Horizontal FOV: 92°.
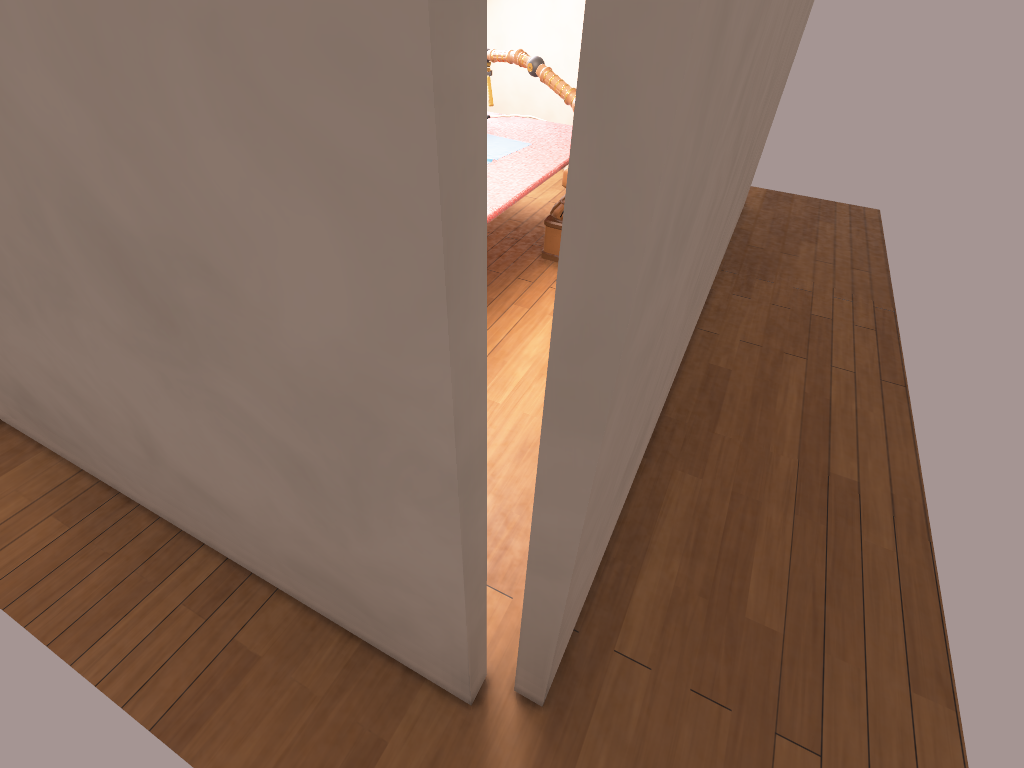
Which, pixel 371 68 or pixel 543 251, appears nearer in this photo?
pixel 371 68

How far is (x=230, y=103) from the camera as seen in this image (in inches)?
22.42

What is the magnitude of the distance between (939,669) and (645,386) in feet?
5.209

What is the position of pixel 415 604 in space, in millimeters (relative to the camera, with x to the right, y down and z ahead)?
(-244, 558, 1260)

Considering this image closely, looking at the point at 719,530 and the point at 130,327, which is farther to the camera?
the point at 719,530

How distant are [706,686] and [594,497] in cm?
115.5

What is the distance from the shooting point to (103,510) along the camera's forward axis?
6.727 ft

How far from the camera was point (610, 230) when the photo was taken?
556 mm

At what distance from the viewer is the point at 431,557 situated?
1048 mm

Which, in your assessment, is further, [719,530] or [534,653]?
[719,530]

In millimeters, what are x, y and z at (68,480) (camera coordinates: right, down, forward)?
(-1922, 418, 2156)

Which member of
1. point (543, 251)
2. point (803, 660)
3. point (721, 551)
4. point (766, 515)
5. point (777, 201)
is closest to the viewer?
point (803, 660)

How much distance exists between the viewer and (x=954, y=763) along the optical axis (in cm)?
149.5

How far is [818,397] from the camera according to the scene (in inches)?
107.61

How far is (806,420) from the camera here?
2.593 metres

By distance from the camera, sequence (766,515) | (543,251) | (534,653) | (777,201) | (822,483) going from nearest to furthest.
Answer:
(534,653), (766,515), (822,483), (543,251), (777,201)

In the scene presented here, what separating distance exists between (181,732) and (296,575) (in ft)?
1.728

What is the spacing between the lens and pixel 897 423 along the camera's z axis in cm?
259.9

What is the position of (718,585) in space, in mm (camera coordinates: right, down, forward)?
(786, 767, 1894)

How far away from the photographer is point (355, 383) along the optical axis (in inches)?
31.15

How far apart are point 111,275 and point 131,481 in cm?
130.3

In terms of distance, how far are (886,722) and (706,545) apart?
28.57 inches

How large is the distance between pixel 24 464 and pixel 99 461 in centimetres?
60.4
